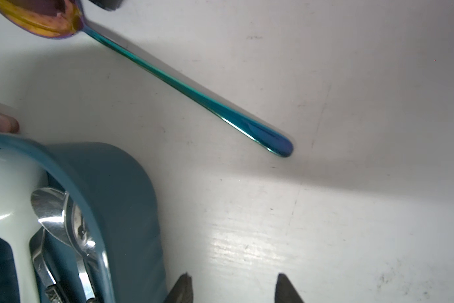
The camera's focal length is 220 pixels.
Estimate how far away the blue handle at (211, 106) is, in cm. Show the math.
Actual size ≈ 14.1 cm
Edges: (93, 38), (292, 152)
Apparent size = √((292 − 93)² + (152 − 38)²) = 229 px
Depth = focal length × actual size / apparent size = 220 × 14.1 / 229 = 13.5 cm
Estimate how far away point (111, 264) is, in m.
0.094
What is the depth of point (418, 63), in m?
0.114
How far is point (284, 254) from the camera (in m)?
0.145
